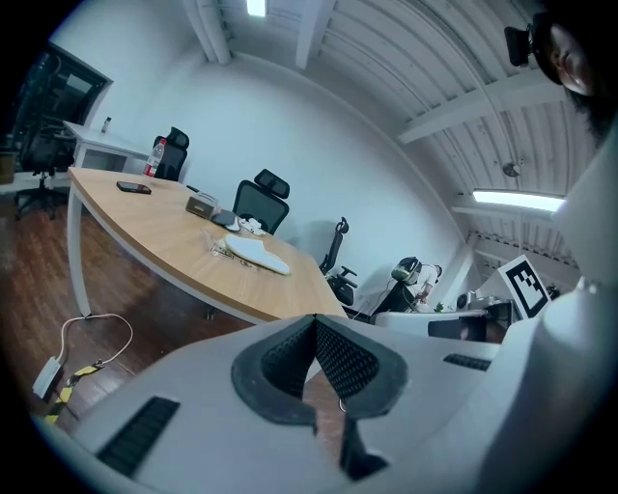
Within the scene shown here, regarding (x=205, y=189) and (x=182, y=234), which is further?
(x=205, y=189)

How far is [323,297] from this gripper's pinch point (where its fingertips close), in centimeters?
47.4

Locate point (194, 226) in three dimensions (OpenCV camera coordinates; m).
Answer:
(-0.430, -0.069, 0.456)

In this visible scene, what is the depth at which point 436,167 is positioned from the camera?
6.219 ft

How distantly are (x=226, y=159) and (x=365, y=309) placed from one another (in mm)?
3128

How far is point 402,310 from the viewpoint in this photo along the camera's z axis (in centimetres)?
204.3

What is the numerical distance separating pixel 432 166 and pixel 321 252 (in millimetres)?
2408

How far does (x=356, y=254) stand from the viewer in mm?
2122

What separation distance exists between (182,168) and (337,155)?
2014 mm

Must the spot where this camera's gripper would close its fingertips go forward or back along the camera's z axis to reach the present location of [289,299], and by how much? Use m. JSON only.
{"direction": "forward", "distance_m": 0.301}

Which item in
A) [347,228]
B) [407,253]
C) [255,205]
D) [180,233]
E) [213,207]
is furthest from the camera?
[407,253]

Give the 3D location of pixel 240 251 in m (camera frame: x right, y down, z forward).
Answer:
(-0.233, 0.022, 0.461)

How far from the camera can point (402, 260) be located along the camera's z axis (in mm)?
2145

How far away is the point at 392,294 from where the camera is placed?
215.0 cm

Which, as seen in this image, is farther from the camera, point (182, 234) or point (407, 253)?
point (407, 253)

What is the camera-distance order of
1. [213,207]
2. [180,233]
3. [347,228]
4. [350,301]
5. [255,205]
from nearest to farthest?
[180,233] → [213,207] → [255,205] → [350,301] → [347,228]

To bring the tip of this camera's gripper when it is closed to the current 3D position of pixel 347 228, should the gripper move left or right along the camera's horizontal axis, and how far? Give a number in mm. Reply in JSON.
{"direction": "right", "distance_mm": 434}

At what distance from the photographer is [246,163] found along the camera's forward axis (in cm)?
155.3

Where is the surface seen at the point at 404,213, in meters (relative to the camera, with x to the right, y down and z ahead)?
(1.505, -0.502, 2.099)

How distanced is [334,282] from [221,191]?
5.706 ft

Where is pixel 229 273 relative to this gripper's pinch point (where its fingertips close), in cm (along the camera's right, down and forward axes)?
(-22.5, 2.4, 24.7)

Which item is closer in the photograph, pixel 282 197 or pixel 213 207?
pixel 213 207

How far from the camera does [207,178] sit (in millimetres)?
1500

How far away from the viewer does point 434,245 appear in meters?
2.391

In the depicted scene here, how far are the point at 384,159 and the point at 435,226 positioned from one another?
5.458 ft

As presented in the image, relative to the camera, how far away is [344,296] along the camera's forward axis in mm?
1485

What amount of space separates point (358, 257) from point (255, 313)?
2026 millimetres
